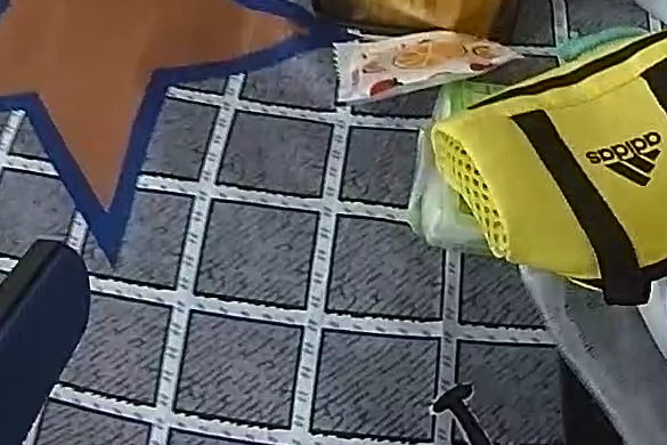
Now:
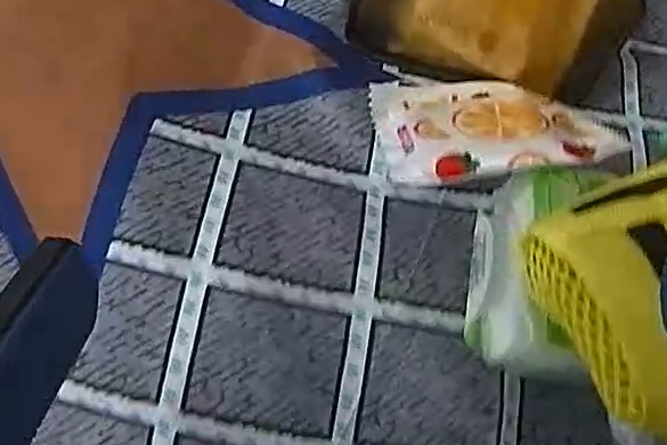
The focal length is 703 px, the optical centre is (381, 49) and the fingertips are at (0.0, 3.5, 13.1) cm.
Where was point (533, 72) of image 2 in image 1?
[466, 19]
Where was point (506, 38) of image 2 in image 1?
out of view
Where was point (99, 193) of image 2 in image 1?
[131, 142]
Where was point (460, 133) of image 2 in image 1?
[395, 67]
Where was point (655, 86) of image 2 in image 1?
[582, 20]
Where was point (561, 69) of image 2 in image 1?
[490, 14]
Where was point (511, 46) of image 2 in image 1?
[447, 0]
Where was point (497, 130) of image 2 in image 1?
[423, 61]
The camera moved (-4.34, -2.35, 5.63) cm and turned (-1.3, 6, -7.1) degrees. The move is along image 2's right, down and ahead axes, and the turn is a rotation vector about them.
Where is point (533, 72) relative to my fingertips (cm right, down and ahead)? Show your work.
Same point in image 1: (466, 19)
Lens distortion: small
With the camera's turn undone = (466, 19) rotated by (1.3, -6, 7.1) degrees = (396, 9)
Parallax in x = 396 - 533 = -137 px
Pixels from centre = 396 - 381 = 15 px
Depth = (focal length * move right - pixels from centre * move ahead) / parallax = (703 * (-4.34) - 15 * 5.63) / (-137) = (-3051.02 - 84.45) / (-137) = -3135.47 / (-137) = 22.9 cm
Right of the camera = (x - centre x) * depth / focal length = (533 - 381) * 22.9 / 703 = 5.0 cm
Down from the camera = (y - centre y) * depth / focal length = (72 - 49) * 22.9 / 703 = 0.7 cm
Offset = (right, down, depth) - fingertips = (5.0, 0.7, 22.9) - (0.0, 3.5, 13.1) = (5.0, -2.8, 9.8) cm
If I closed now, would that point be between the fingertips? no
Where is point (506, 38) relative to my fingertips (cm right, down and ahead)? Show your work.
Same point in image 1: out of view, so can't triangulate
Depth by eye ≈ 20.9 cm
Right of the camera = (x - centre x) * depth / focal length = (506 - 381) * 20.9 / 703 = 3.7 cm
Down from the camera = (y - centre y) * depth / focal length = (38 - 49) * 20.9 / 703 = -0.3 cm
Offset = (right, down, depth) - fingertips = (3.7, -0.3, 20.9) - (0.0, 3.5, 13.1) = (3.7, -3.8, 7.8) cm
If I closed now, would that point be between the fingertips? no
